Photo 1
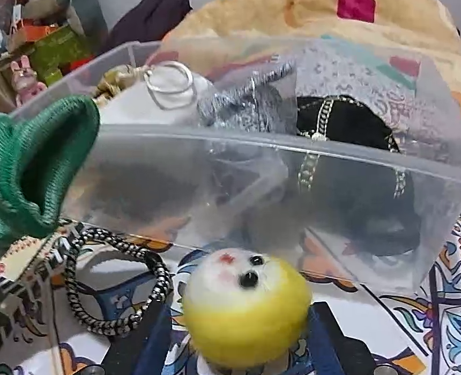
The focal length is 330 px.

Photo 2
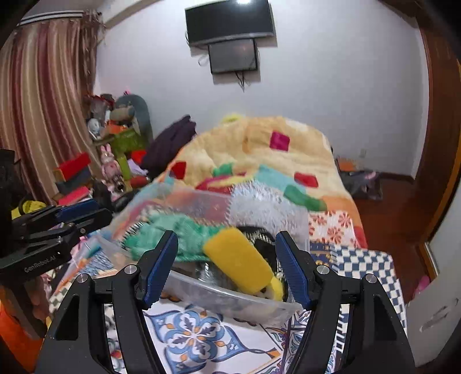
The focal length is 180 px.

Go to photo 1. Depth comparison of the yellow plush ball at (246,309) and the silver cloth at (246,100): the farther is the silver cloth.
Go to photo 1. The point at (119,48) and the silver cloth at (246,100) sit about 18.3 cm from each other.
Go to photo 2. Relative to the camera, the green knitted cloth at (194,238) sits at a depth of 18.1 cm.
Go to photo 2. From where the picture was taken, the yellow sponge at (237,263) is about 14.2 cm away.
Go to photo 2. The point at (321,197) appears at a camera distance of 46.1 cm.
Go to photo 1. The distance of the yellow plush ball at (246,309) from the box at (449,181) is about 7.9 cm.
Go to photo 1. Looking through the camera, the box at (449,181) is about 9.1 cm away.
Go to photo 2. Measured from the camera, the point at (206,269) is 18.2 cm away.
